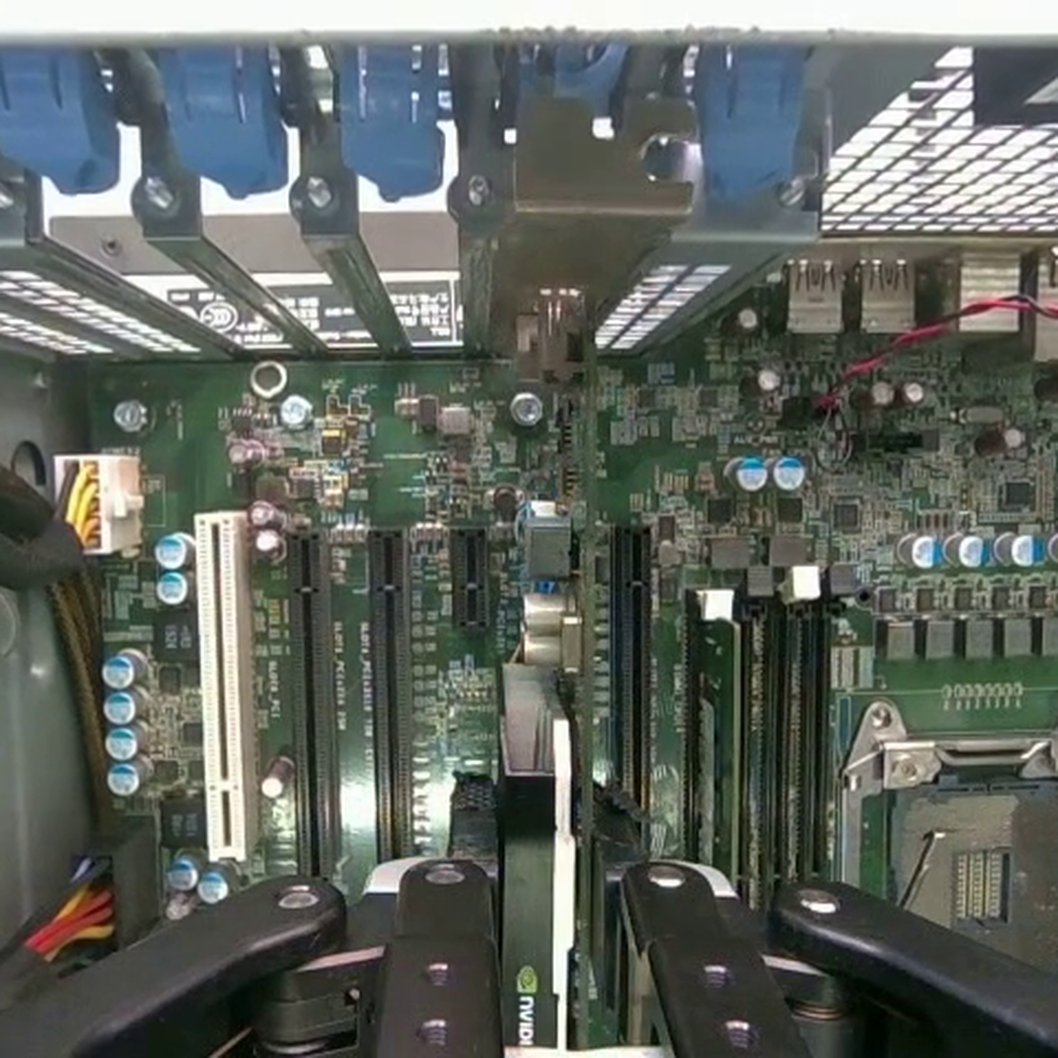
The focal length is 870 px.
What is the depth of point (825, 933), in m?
0.093
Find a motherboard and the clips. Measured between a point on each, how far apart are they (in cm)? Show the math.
Motherboard: at (391, 461), depth ≈ 22.1 cm
Clips: at (214, 109), depth ≈ 9.5 cm
Offset in the image plane ≈ 2.8 cm
Depth offset = 22.1 − 9.5 = 12.6 cm
Total distance = √(offset in the image plane² + depth offset²) = √(2.8² + 12.6²) = 12.9 cm
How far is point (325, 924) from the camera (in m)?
0.094
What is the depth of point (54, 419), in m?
0.212
